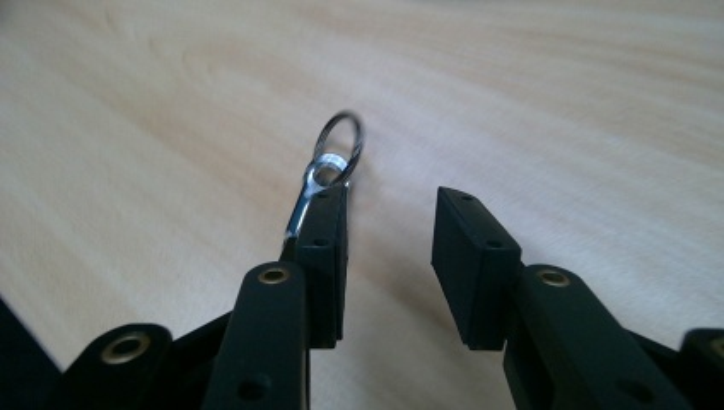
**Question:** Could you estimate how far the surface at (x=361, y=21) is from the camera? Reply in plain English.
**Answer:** The surface at (x=361, y=21) has a depth from the camera of 18.0 cm.

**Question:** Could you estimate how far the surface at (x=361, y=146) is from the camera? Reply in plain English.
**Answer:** The surface at (x=361, y=146) has a depth from the camera of 15.2 cm.

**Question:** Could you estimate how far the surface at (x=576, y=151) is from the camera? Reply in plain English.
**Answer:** The surface at (x=576, y=151) has a depth from the camera of 13.4 cm.

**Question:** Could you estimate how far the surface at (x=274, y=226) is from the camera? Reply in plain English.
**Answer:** The surface at (x=274, y=226) has a depth from the camera of 14.5 cm.

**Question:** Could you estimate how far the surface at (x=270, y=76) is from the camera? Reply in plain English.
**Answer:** The surface at (x=270, y=76) has a depth from the camera of 17.7 cm.

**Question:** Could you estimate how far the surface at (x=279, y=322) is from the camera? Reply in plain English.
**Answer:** The surface at (x=279, y=322) has a depth from the camera of 6.0 cm.

